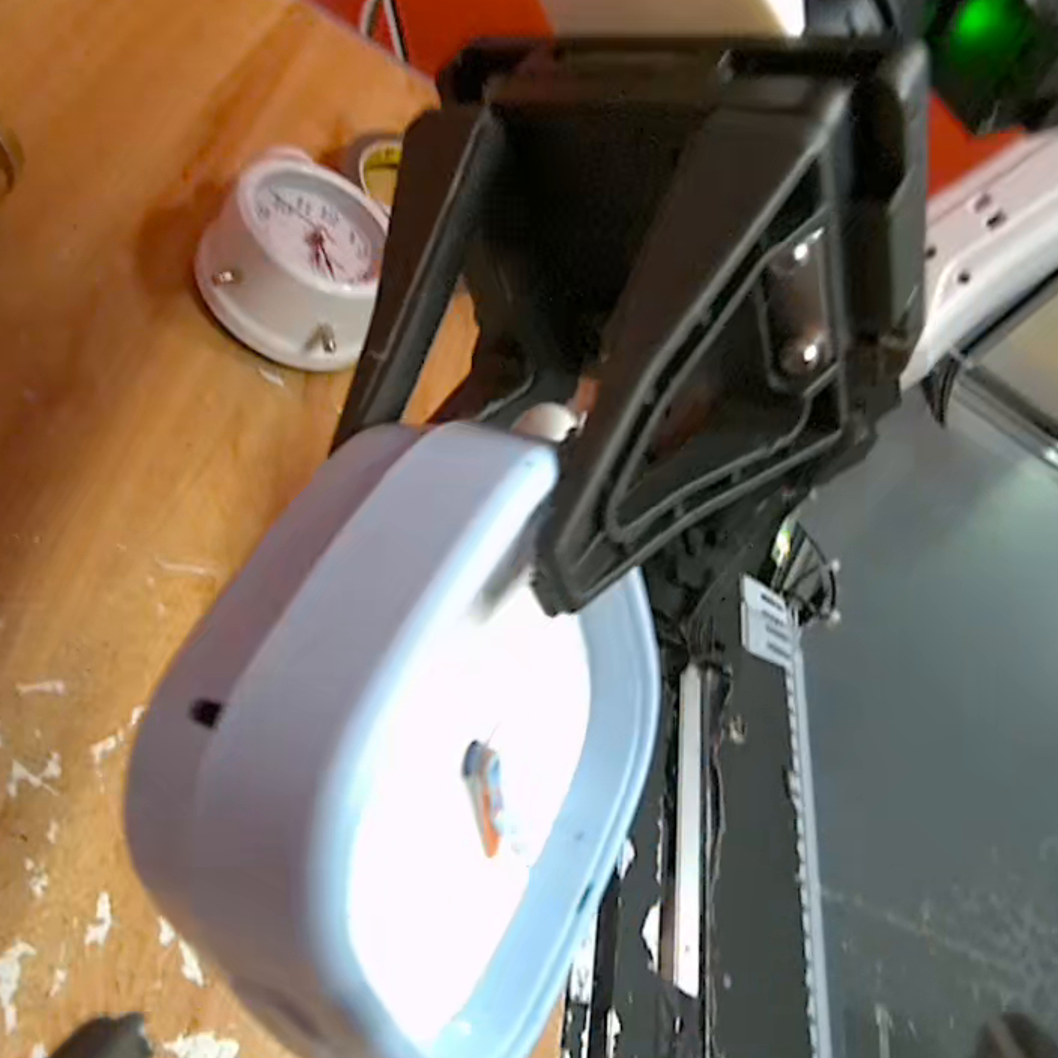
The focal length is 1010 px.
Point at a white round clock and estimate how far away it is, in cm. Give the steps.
Pixel: (293, 245)
Opposite edges: (249, 345), (349, 182)
Size in pixels = sqrt((349 - 249)**2 + (345 - 182)**2) = 191 px
True size ~ 9.0 cm
Distance from the camera = focal length * true size / size in pixels = 1010 * 9.0 / 191 = 47.6 cm
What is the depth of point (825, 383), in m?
0.203
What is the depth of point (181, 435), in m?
0.409
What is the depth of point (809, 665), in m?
0.550
